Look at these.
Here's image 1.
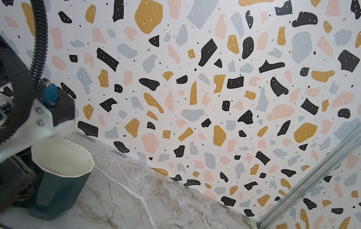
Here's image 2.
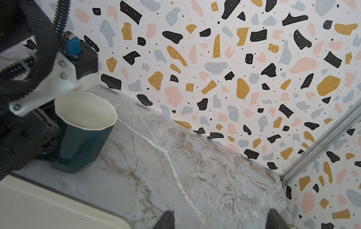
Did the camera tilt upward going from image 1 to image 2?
no
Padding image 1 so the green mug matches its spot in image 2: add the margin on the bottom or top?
bottom
